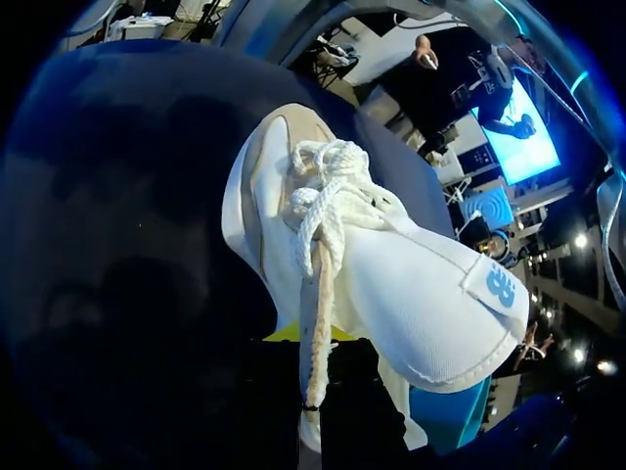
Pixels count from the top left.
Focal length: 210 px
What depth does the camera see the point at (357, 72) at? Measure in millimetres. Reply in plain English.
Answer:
The depth of the point at (357, 72) is 2270 mm.
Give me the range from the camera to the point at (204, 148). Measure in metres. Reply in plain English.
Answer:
Along the camera's viewing axis, the point at (204, 148) is 0.182 m out.
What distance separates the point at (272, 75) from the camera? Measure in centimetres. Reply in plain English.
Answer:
Seen from the camera, the point at (272, 75) lies at a depth of 28.0 cm.
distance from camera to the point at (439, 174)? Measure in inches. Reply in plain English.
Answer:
The distance between the lens and the point at (439, 174) is 138.6 in.
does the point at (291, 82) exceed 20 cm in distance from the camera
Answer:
Yes
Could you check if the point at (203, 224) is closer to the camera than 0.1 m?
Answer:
No
